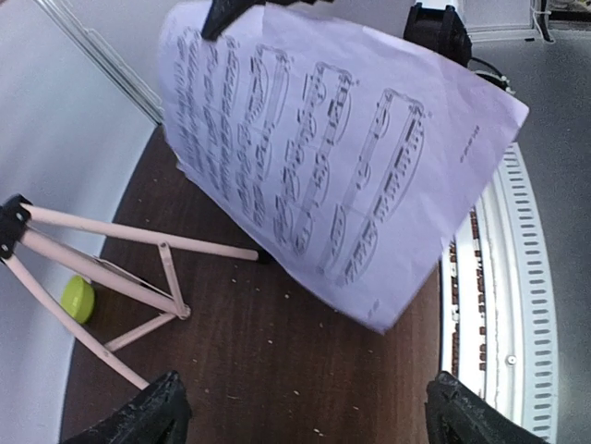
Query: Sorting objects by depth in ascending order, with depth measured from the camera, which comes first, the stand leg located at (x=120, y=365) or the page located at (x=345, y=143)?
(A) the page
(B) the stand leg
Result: (A)
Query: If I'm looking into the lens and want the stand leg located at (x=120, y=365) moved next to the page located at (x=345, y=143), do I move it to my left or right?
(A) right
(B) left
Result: (B)
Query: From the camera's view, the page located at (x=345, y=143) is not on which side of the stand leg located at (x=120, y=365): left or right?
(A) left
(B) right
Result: (A)
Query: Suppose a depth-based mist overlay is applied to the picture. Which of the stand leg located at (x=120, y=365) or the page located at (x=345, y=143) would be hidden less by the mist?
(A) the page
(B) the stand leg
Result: (A)
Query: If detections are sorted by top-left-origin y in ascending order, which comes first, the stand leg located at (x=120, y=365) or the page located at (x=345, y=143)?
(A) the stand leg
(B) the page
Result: (B)
